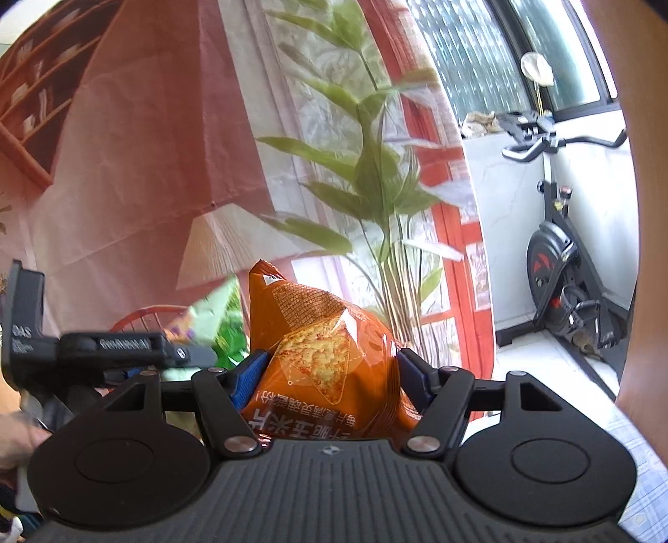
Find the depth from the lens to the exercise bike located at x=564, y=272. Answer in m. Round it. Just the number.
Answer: 0.94
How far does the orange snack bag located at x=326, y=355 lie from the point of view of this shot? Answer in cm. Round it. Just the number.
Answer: 12
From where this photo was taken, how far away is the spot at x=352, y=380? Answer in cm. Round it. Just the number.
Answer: 11
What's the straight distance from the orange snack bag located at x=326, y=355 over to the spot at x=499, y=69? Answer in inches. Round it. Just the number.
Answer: 78
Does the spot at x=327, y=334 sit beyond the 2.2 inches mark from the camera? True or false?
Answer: True.
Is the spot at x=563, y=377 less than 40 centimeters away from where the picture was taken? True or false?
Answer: False.
